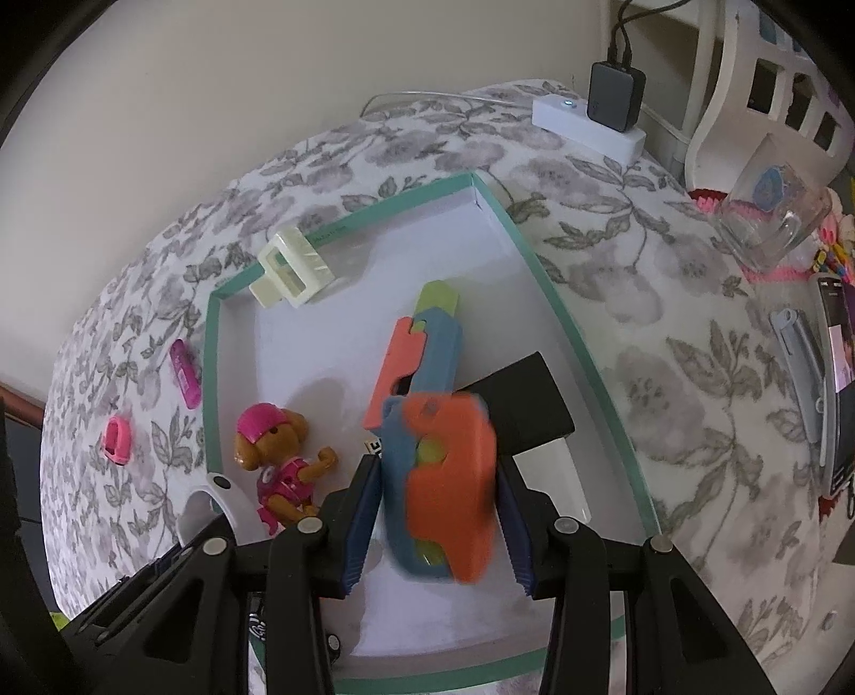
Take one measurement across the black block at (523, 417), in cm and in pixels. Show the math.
Real size ≈ 3.9 cm
Edge pixels: (500, 369), (538, 446)
Size in the image = √((538 - 500)² + (446 - 369)²) = 86 px
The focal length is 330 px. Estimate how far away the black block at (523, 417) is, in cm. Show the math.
Depth = focal length × real size / size in the image = 330 × 3.9 / 86 = 15.0 cm
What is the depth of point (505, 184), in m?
0.234
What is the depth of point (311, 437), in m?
0.192
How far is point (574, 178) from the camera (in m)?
0.225
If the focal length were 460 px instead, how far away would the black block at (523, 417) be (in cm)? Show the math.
Depth = focal length × real size / size in the image = 460 × 3.9 / 86 = 20.9 cm
